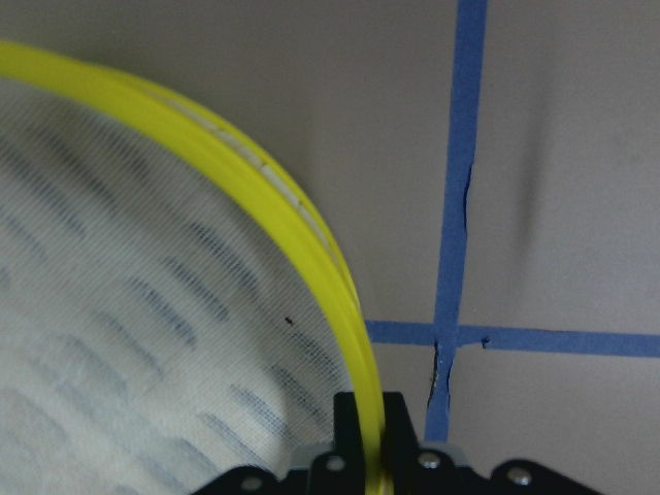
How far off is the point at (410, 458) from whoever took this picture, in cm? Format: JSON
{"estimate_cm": 11.6}

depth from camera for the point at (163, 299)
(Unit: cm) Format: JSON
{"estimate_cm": 16.1}

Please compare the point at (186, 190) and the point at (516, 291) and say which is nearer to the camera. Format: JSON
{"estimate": "point at (186, 190)"}

